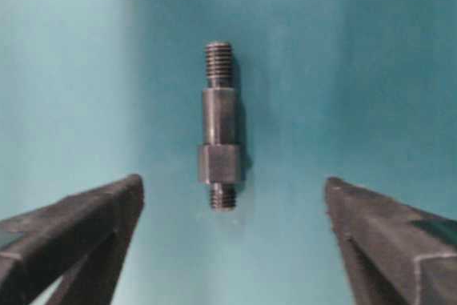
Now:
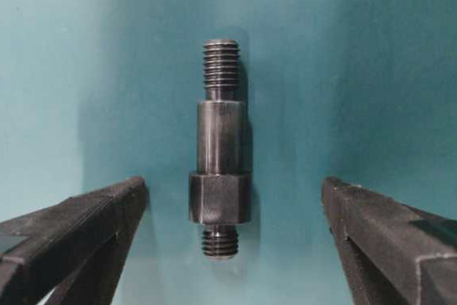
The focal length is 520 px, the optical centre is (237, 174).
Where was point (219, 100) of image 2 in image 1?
[218, 87]
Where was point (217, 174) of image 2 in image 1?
[218, 144]
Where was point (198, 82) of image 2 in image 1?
[202, 75]
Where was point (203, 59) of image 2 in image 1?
[205, 57]
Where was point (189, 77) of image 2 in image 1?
[194, 71]
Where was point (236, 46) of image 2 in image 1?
[230, 46]
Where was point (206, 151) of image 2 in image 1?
[209, 127]
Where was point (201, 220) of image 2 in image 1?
[207, 180]
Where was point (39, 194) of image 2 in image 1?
[80, 165]
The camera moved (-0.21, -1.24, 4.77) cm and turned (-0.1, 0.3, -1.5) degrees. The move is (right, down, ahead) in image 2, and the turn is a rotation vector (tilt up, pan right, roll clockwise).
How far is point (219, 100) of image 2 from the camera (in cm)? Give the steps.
In image 1: (218, 87)
Lens distortion: small
Without the rotation = (218, 87) rotated by (0.1, -0.3, 1.5) degrees = (218, 86)
Shift in y = 86 - 100 = -14 px
Pixels from centre = 86 - 174 = -88 px
Depth = (focal length * move down - pixels from centre * move ahead) / shift = (520 * (-1.24) - (-88) * 4.77) / (-14) = (-644.8 - (-419.76)) / (-14) = -225.04 / (-14) = 16.1 cm
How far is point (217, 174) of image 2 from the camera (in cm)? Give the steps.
In image 1: (218, 144)
Lens distortion: small
Without the rotation = (218, 144) rotated by (0.1, -0.3, 1.5) degrees = (216, 143)
Shift in y = 143 - 174 = -31 px
Pixels from centre = 143 - 174 = -31 px
Depth = (focal length * move down - pixels from centre * move ahead) / shift = (520 * (-1.24) - (-31) * 4.77) / (-31) = (-644.8 - (-147.87)) / (-31) = -496.93 / (-31) = 16.0 cm
